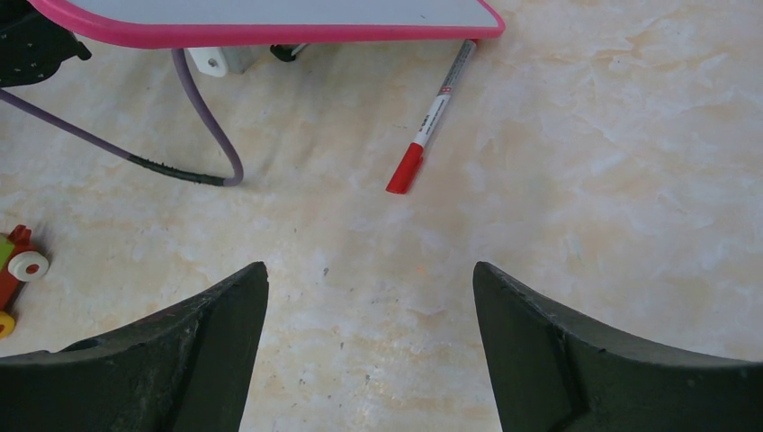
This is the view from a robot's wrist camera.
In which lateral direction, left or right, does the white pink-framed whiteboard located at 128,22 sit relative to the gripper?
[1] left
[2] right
1
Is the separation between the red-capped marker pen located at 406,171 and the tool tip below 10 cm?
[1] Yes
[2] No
2
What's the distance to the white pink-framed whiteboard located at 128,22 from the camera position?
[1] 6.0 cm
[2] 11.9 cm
2
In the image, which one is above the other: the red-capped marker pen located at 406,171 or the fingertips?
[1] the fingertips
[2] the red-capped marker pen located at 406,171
2
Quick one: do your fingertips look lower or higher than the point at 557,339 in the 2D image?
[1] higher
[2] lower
1
